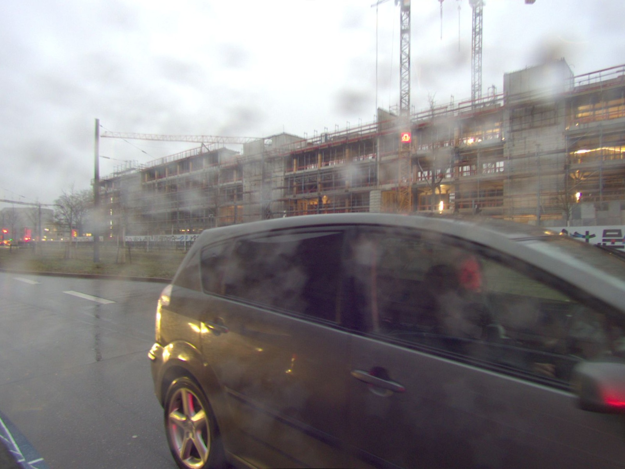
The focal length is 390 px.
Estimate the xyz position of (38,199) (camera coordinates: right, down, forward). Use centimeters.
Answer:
(-2617, -326, 3721)

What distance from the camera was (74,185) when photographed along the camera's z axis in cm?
3039

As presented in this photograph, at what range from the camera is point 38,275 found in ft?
51.4

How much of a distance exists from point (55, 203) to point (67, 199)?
1111 mm

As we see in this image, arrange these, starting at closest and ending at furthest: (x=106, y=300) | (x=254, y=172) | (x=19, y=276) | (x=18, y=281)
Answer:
(x=106, y=300) < (x=18, y=281) < (x=19, y=276) < (x=254, y=172)

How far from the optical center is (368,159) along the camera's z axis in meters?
57.2

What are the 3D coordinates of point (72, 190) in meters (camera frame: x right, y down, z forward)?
(-18.70, -3.32, 30.37)

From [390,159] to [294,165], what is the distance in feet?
59.4

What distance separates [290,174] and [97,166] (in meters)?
39.5

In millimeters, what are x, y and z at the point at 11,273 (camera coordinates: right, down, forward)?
(-13052, 1635, 16924)

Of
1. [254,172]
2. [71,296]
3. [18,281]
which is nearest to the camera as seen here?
[71,296]

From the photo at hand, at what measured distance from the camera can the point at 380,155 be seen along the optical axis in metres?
53.2

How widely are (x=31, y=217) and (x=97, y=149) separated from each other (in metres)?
15.3

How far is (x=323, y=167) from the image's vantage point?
60075 millimetres

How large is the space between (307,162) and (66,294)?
60.5 metres

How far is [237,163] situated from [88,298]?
64502mm

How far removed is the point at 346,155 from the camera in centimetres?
5691

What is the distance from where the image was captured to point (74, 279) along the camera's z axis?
46.5 ft

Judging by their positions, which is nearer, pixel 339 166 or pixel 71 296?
pixel 71 296

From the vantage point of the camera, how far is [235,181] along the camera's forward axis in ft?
246

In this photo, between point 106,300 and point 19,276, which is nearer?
point 106,300

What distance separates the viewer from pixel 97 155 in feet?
89.3

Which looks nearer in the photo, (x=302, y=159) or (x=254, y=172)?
(x=302, y=159)
